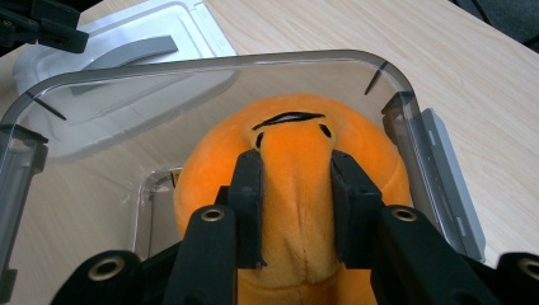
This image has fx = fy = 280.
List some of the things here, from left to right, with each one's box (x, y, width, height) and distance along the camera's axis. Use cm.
clear plastic container: [0, 51, 484, 253]; 21.8 cm
white plastic lid: [13, 0, 222, 94]; 35.4 cm

